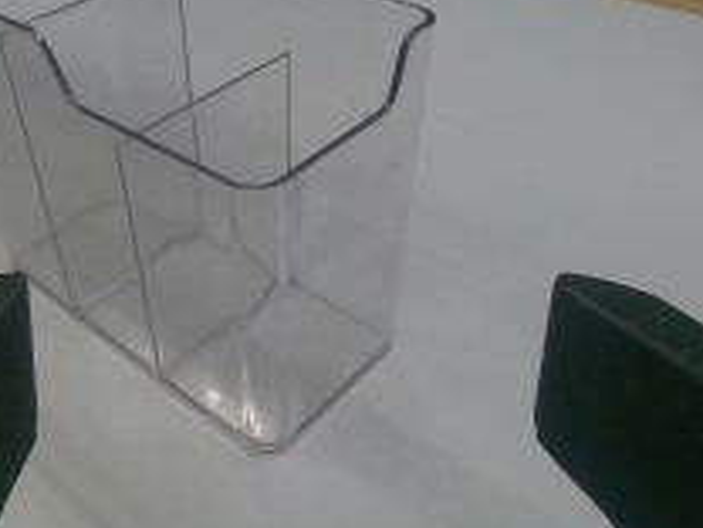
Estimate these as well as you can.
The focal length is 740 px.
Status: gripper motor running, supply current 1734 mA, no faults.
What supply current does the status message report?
The reported supply current is 1734 mA.
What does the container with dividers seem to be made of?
Clear plastic
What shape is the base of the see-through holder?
Rectangular with rounded corners
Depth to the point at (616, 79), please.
~0.368 meters
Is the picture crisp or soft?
The picture is rather soft and grainy, with little fine detail.
